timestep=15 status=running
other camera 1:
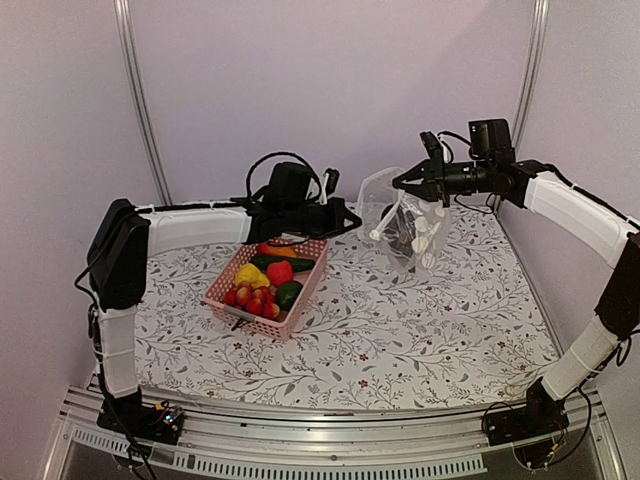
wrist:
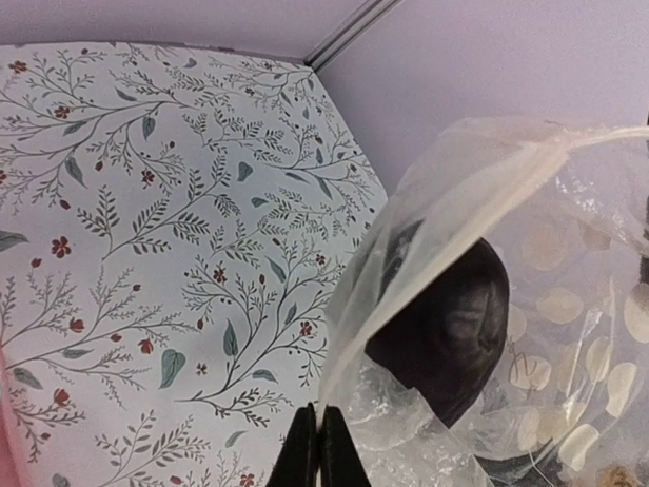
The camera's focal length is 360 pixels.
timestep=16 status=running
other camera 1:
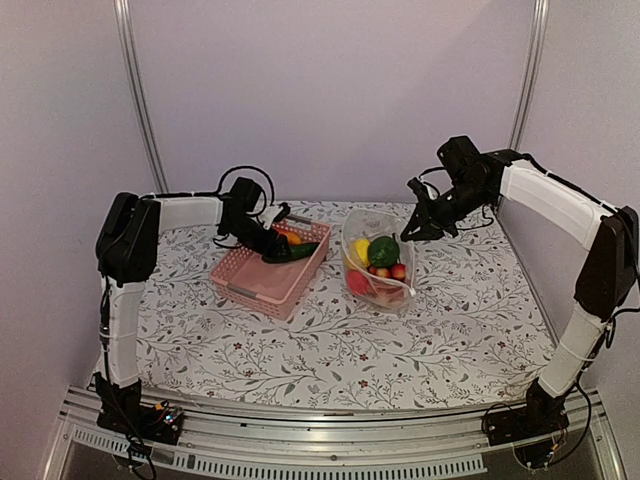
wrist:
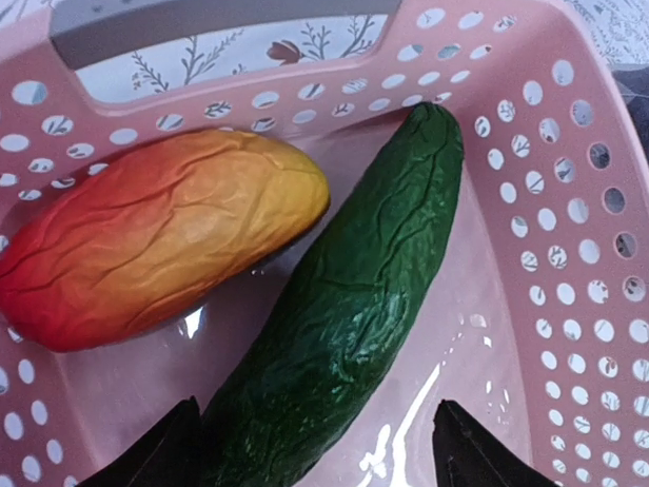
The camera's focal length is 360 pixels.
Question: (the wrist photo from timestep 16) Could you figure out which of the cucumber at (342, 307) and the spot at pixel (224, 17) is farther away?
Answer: The cucumber at (342, 307) is farther.

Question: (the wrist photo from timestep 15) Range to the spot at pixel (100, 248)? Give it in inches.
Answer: Maybe 9.6 in.

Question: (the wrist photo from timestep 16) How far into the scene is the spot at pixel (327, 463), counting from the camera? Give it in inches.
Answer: The depth is 4.9 in.

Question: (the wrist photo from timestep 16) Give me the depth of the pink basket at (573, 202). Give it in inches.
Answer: It's roughly 4.2 in from the lens.

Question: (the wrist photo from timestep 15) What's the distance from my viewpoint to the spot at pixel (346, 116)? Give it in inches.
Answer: I'd say 25.9 in.

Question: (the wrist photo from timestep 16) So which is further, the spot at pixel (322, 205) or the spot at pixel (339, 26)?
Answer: The spot at pixel (322, 205) is the farther one.

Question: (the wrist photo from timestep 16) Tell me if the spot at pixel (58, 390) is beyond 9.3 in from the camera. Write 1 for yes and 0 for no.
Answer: 0

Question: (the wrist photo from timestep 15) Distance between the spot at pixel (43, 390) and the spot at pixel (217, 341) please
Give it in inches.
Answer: About 5.9 in.

